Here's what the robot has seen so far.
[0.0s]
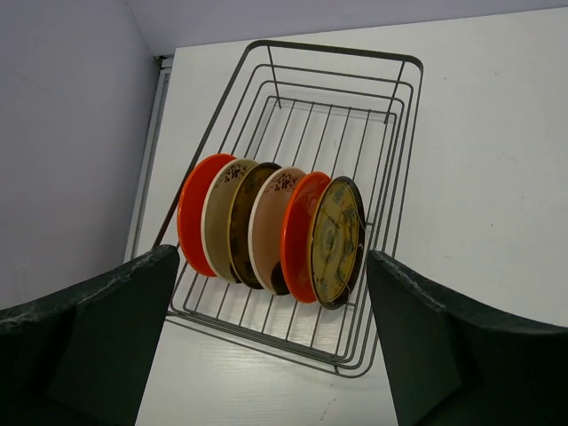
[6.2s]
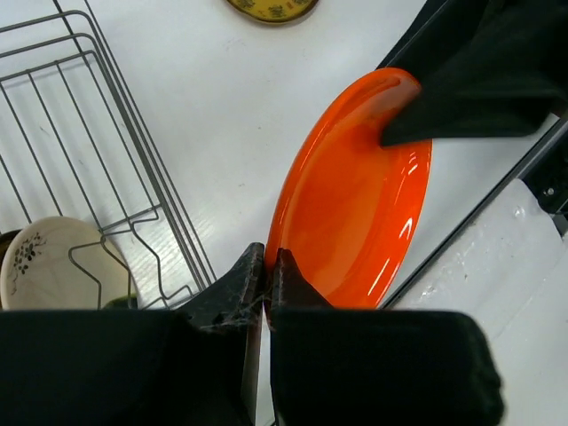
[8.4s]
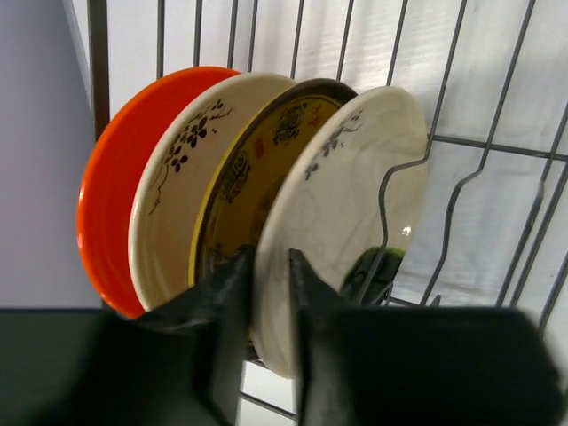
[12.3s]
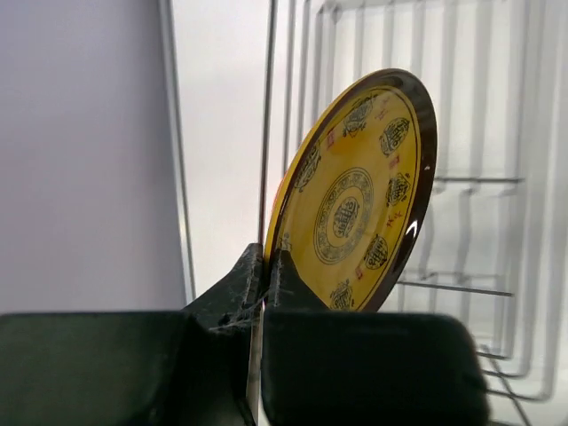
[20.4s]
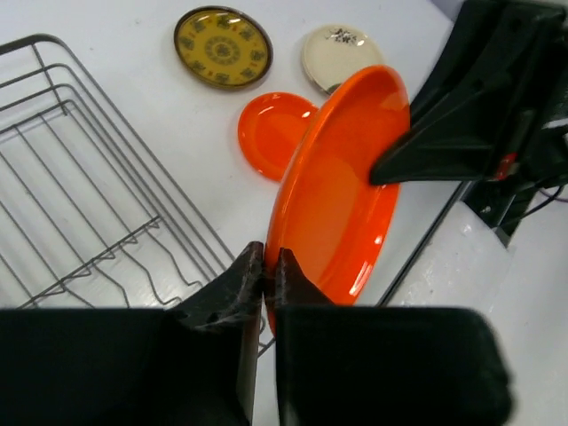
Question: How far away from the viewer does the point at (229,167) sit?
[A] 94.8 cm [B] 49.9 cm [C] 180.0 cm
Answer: B

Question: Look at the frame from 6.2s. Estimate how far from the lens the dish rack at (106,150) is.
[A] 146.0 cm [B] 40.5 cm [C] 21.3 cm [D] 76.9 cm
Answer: B

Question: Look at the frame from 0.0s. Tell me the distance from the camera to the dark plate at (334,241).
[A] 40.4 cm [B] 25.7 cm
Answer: A

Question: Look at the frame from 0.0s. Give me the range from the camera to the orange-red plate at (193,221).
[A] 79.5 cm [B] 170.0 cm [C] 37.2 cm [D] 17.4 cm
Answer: C

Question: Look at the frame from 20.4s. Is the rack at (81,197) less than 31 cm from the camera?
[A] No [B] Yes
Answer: A

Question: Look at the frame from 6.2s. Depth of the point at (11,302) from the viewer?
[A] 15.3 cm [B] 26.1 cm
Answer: B

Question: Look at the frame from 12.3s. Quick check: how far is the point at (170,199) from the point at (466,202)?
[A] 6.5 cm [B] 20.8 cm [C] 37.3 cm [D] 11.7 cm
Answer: C

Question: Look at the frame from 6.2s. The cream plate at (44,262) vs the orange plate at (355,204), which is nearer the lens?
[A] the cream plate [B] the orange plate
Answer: B

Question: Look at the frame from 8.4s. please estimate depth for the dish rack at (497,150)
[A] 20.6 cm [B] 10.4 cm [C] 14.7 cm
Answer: A

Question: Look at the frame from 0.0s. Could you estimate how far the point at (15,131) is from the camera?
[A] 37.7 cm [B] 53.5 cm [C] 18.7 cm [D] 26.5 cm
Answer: A

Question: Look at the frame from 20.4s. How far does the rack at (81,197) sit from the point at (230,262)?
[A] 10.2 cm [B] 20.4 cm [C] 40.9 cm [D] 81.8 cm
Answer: B

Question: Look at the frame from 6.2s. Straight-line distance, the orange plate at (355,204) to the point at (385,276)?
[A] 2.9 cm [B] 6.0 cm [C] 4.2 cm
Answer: B

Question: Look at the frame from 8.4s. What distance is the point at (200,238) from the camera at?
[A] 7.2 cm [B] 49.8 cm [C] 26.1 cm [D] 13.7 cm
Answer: D

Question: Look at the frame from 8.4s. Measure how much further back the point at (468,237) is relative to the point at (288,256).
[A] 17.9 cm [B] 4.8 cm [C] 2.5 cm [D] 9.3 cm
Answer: D

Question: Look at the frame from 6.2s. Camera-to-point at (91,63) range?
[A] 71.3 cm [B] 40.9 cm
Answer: B

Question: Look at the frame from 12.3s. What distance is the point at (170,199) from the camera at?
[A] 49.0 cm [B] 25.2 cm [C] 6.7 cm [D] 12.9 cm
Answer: A

